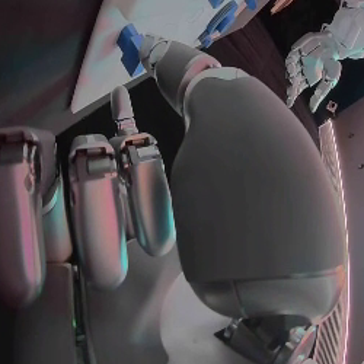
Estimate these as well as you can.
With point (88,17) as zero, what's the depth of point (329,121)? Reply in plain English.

The depth gap between point (88,17) and the farther point (329,121) is 7.2 feet.

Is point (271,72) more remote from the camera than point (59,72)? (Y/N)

Y

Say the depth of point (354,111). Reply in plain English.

The camera's distance to point (354,111) comes out to 6.3 feet.

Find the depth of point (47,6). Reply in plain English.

Point (47,6) appears at a camera distance of 0.2 feet.

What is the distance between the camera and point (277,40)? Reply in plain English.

Point (277,40) sits 6.9 feet from the camera.

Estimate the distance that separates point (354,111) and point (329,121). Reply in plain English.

The actual distance between point (354,111) and point (329,121) is close to 1.3 feet.

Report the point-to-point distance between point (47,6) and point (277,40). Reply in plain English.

Going straight from point (47,6) to point (277,40) covers 9.2 feet.

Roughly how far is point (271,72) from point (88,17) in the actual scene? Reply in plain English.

From point (271,72) to point (88,17) it is 6.4 feet.

